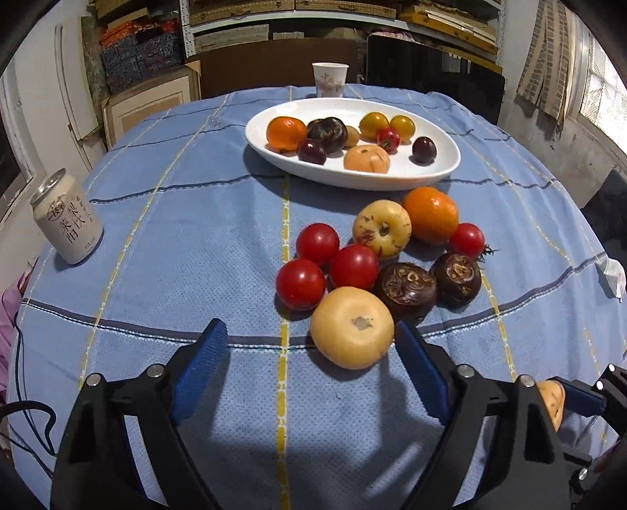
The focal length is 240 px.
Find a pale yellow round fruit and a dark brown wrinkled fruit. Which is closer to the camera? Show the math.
Pale yellow round fruit: at (351, 328), depth: about 10.9 cm
Dark brown wrinkled fruit: at (403, 285), depth: about 13.4 cm
Comparison: 10.9 < 13.4
Closer: pale yellow round fruit
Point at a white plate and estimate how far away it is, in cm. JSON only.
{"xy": [403, 176], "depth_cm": 17.3}
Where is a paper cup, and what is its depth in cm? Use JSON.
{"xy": [329, 75], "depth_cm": 36.8}
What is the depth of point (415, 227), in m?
0.162
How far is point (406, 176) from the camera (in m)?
0.173
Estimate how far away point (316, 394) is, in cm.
11.6
